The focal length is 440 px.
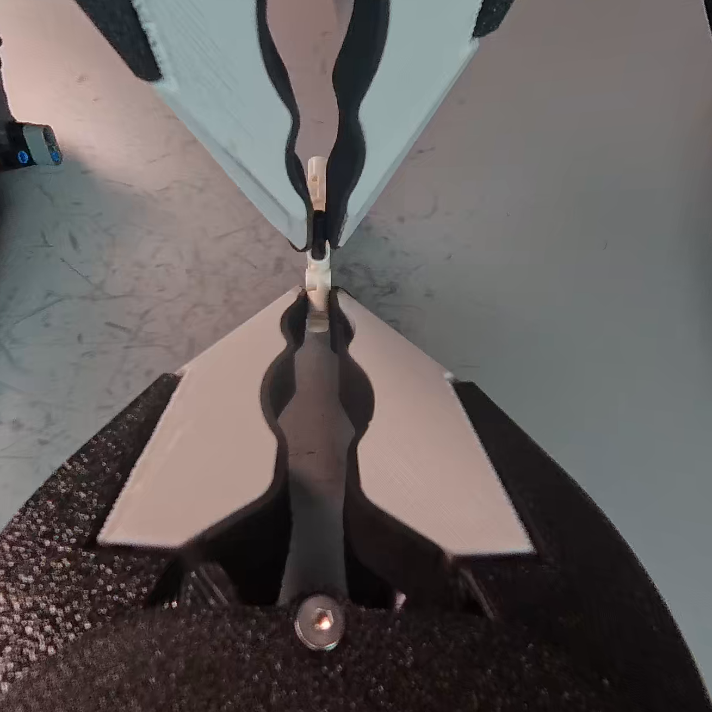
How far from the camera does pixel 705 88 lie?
0.190 meters

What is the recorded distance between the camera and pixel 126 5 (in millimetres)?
63

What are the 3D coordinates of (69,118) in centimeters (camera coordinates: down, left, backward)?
(-10.1, 12.2, -17.1)

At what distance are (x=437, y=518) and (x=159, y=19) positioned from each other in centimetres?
9.1

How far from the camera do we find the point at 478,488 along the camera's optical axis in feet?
0.247

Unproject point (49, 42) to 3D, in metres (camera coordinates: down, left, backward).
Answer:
(-0.141, 0.138, -0.179)

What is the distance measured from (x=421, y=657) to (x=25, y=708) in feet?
0.136

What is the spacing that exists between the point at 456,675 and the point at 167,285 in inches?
5.87

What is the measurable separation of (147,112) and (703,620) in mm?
266

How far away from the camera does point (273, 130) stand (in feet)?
0.288

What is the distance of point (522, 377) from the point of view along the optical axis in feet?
0.521

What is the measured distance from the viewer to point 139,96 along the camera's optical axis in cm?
17.5

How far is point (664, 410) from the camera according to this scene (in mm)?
159

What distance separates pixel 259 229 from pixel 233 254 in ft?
0.047

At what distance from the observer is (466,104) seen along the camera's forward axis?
18.3 centimetres

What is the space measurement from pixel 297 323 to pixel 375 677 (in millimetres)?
88

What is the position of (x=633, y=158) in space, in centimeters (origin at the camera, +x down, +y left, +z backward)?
(-7.9, -10.8, -18.1)

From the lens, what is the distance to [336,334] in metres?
0.122
